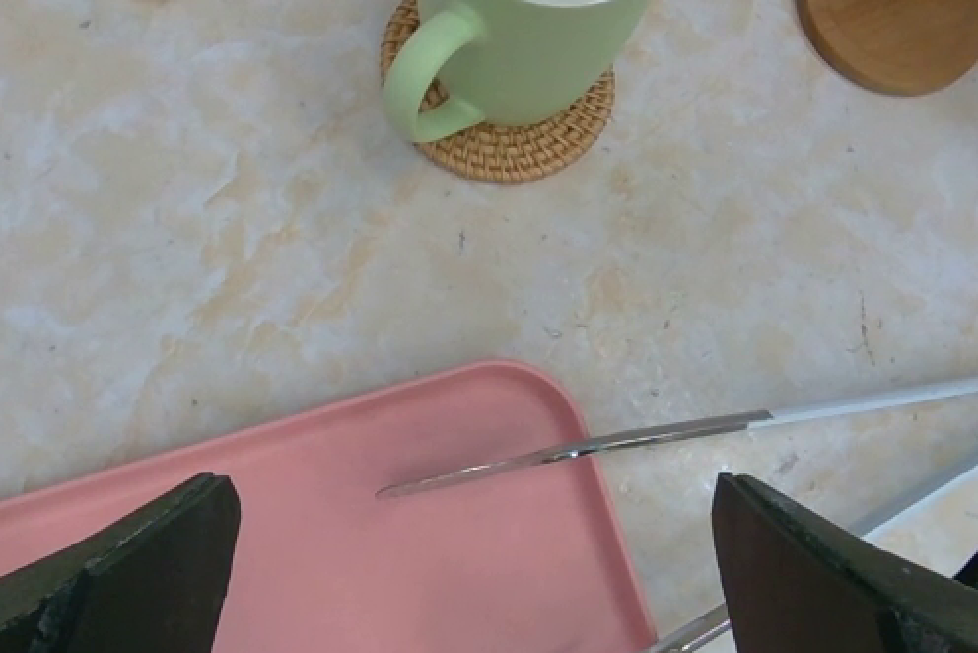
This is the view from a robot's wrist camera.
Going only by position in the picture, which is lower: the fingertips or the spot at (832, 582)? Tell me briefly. In the picture, the spot at (832, 582) appears lower than the fingertips.
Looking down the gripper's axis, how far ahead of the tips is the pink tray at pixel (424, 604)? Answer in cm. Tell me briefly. That'd be 5.9cm.
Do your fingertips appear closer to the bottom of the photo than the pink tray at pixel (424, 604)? No.
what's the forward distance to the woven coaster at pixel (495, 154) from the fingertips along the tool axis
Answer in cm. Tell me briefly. That'd be 21.4cm.
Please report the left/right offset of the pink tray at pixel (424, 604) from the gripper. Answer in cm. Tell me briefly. Roughly 1.7cm left for the pink tray at pixel (424, 604).
